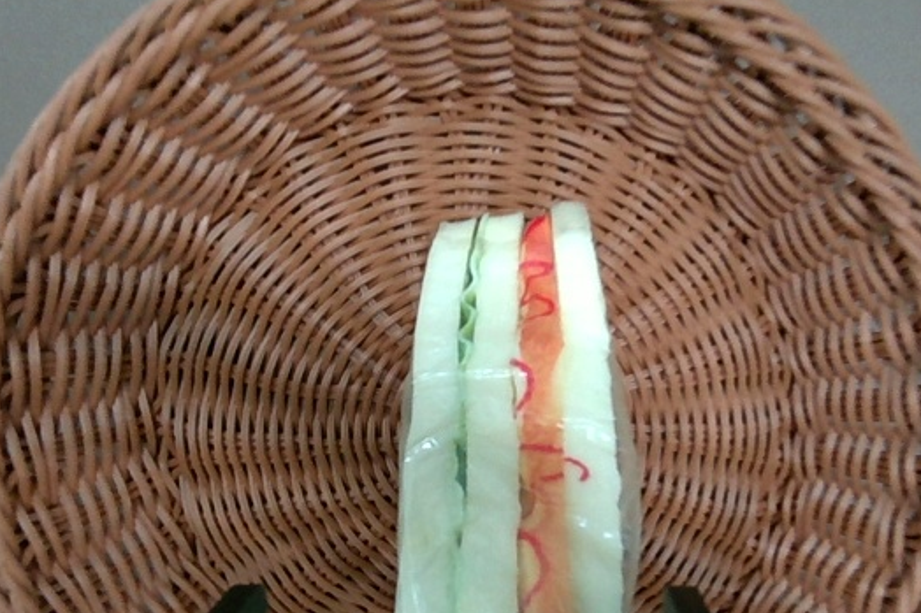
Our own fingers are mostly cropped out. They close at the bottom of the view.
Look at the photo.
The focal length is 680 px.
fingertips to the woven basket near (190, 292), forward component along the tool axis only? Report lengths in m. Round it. 0.08 m
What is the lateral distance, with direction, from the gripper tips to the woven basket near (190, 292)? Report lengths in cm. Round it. left: 10 cm
